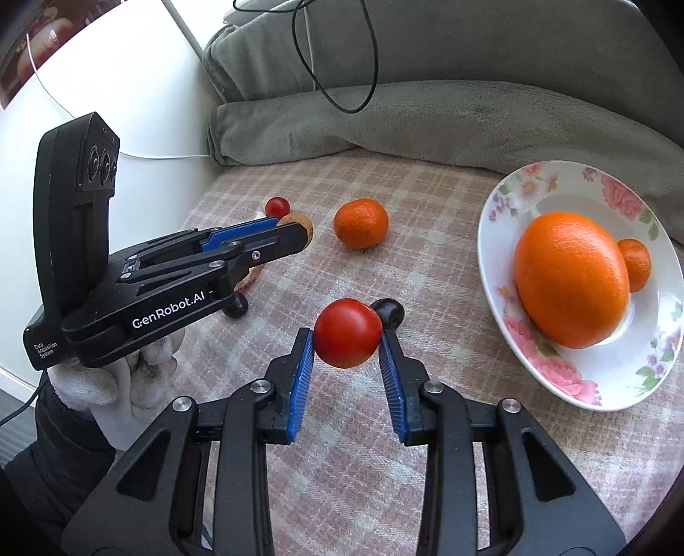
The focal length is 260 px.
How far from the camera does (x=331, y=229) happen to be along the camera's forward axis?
0.752 feet

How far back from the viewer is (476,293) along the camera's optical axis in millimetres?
157

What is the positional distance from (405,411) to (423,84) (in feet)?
0.831

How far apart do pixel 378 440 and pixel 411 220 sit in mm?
162

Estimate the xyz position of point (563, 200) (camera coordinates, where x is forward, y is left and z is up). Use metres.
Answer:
(0.142, -0.165, 0.052)

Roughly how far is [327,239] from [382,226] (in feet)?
0.187

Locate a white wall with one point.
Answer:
(141, 86)

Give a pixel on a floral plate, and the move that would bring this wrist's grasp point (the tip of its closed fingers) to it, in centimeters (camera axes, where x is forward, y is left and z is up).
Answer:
[535,188], offset (2.0, -13.9, 9.6)

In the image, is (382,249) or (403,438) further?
(382,249)

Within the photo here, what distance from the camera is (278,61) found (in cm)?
25.5

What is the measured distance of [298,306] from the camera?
0.200 metres

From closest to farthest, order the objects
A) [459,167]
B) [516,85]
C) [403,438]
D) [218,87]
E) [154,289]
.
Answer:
1. [403,438]
2. [154,289]
3. [516,85]
4. [459,167]
5. [218,87]

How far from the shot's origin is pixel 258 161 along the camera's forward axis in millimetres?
342

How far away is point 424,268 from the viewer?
0.180m

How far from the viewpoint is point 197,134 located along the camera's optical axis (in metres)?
0.347

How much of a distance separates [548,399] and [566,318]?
0.192ft

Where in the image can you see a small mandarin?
(636,263)

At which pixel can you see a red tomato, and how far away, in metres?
(347,332), 0.108 metres

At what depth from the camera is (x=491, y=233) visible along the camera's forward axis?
14.2cm

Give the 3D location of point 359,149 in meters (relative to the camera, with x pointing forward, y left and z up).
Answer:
(0.283, -0.018, 0.139)

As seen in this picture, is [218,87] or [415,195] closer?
[415,195]
